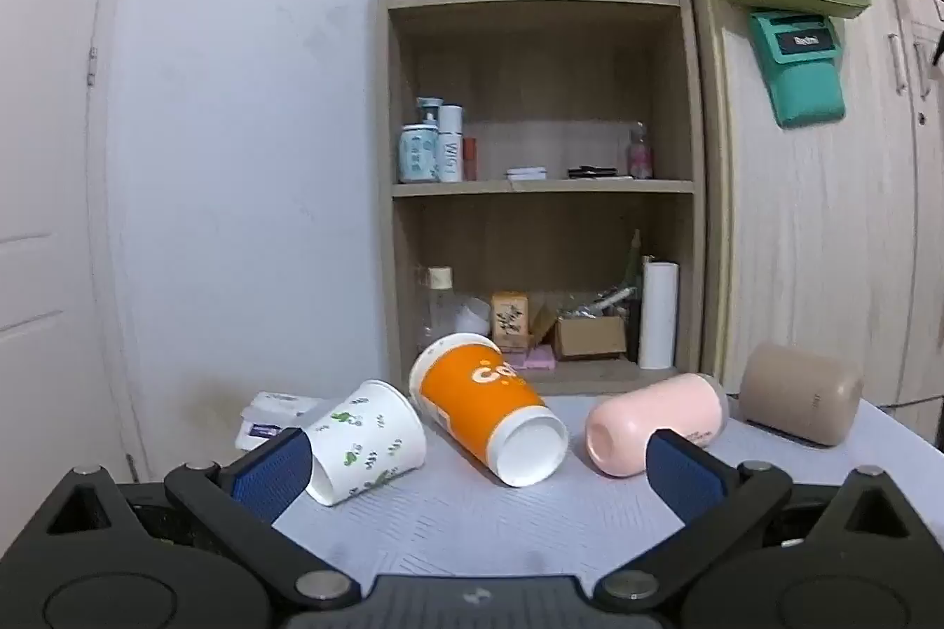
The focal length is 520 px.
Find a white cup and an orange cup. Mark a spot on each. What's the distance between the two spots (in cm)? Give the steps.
White cup: pixel (371, 436), depth ≈ 34.3 cm
Orange cup: pixel (460, 379), depth ≈ 40.5 cm
Difference across the image ≈ 6.7 cm
Depth difference = 40.5 - 34.3 = 6.2 cm
Straight-line distance = √(difference across the image² + depth difference²) = √(6.7² + 6.2²) = 9.1 cm
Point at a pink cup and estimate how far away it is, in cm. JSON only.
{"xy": [690, 405], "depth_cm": 36.9}
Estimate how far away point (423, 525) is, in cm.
31.3
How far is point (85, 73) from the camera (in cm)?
95.9
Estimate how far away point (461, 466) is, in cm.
38.8
